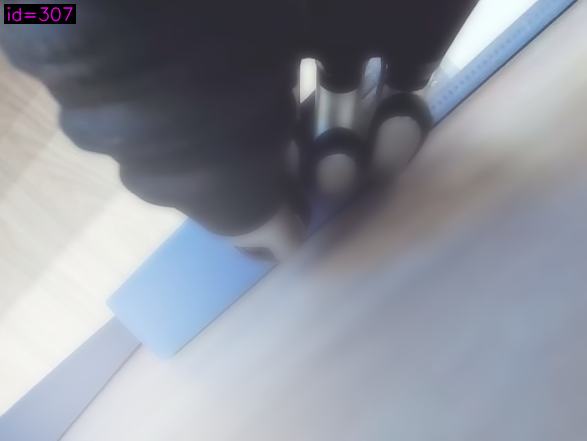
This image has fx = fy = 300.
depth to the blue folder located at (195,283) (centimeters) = 14.4
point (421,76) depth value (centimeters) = 9.3
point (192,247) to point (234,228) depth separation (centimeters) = 5.6
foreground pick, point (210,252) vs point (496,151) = point (496,151)
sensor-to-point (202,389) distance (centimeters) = 8.9
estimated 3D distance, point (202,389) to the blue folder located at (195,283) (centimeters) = 6.1
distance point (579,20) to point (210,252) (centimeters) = 17.7
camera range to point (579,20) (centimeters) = 11.9
